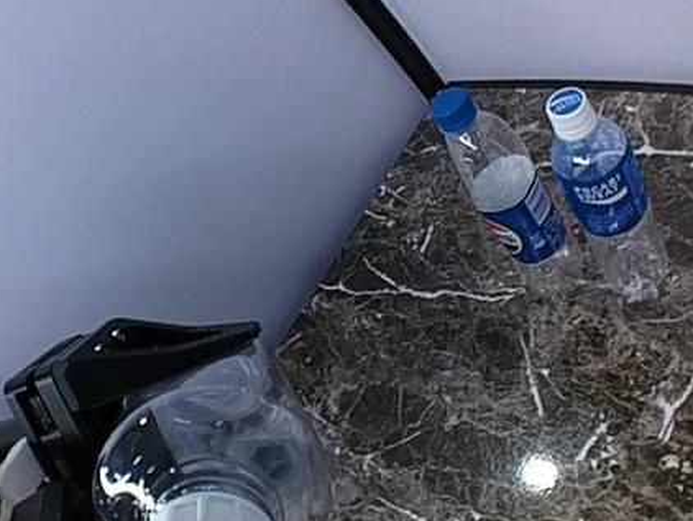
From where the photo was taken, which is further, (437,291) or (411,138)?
(411,138)

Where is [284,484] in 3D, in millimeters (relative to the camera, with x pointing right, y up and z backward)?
(-15, -59, -140)

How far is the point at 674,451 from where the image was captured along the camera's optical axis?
0.369 meters

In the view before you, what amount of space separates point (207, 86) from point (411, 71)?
0.330m

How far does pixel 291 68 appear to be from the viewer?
71.8 centimetres

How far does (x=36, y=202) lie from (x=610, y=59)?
683 millimetres

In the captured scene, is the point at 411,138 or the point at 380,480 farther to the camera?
the point at 411,138

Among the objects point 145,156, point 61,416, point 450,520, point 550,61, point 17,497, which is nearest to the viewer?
point 17,497

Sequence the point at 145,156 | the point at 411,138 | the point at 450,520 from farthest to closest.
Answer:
1. the point at 411,138
2. the point at 145,156
3. the point at 450,520

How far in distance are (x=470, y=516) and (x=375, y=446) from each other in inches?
5.25

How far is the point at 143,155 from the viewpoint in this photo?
61.5 centimetres

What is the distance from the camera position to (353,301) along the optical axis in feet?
2.232

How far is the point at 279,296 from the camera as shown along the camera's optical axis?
765 mm

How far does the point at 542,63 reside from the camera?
2.245 ft

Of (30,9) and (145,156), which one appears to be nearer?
(30,9)

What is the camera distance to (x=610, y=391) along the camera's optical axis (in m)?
0.430

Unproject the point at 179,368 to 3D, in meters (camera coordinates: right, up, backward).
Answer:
(-0.063, -0.041, -0.204)

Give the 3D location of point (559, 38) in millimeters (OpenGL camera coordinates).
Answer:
(267, 269, -627)

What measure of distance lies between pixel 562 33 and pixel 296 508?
64.8cm

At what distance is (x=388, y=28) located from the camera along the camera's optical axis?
775mm

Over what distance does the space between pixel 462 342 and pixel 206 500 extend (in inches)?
18.30

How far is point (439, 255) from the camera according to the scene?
0.639 metres

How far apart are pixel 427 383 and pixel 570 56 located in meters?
0.435
